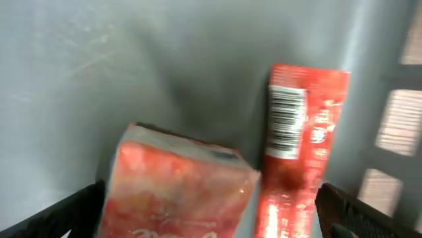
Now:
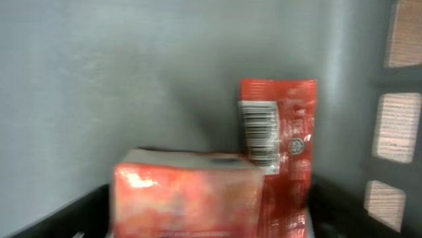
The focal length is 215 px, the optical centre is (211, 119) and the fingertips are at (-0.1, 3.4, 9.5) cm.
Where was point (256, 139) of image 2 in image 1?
[281, 124]
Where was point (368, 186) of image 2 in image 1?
[367, 172]
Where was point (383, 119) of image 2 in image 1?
[392, 112]
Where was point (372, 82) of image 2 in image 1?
[383, 76]
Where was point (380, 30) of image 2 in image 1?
[399, 25]
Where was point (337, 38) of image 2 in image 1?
[355, 30]
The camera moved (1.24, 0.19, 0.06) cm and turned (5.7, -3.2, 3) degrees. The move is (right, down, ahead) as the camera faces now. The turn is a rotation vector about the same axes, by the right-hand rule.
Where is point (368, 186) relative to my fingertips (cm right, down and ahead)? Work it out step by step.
Match in image 1: (367, 172)
Lens distortion: small
Corrected for the turn = (367, 172) rotated by (-5.7, 3.2, -3) degrees = (395, 189)
Disparity in x = 395 - 368 = 27 px
Pixels from centre = 395 - 211 = 184 px
Depth = (focal length * move right - pixels from centre * move ahead) / disparity = (215 * 1.24 - 184 * 0.06) / 27 = (266.6 - 11.04) / 27 = 255.56 / 27 = 9.5 cm
Right of the camera = (x - centre x) * depth / focal length = (368 - 211) * 9.5 / 215 = 6.9 cm
Down from the camera = (y - centre y) * depth / focal length = (186 - 119) * 9.5 / 215 = 3.0 cm
From the fingertips = (right, down, depth) - fingertips = (6.9, 3.0, 9.5) - (-0.1, 3.4, 9.5) = (7.0, -0.4, 0.0) cm
Between the fingers? no
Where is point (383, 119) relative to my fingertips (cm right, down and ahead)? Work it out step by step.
Match in image 1: (392, 112)
Lens distortion: small
Corrected for the turn = (392, 112) rotated by (-5.7, 3.2, -3) degrees = (413, 123)
Disparity in x = 413 - 383 = 30 px
Pixels from centre = 413 - 211 = 202 px
Depth = (focal length * move right - pixels from centre * move ahead) / disparity = (215 * 1.24 - 202 * 0.06) / 30 = (266.6 - 12.12) / 30 = 254.48 / 30 = 8.5 cm
Right of the camera = (x - centre x) * depth / focal length = (383 - 211) * 8.5 / 215 = 6.8 cm
Down from the camera = (y - centre y) * depth / focal length = (119 - 119) * 8.5 / 215 = 0.0 cm
From the fingertips = (right, down, depth) - fingertips = (6.8, 0.0, 8.5) - (-0.1, 3.4, 9.5) = (6.9, -3.4, -1.0) cm
Between the fingers? no
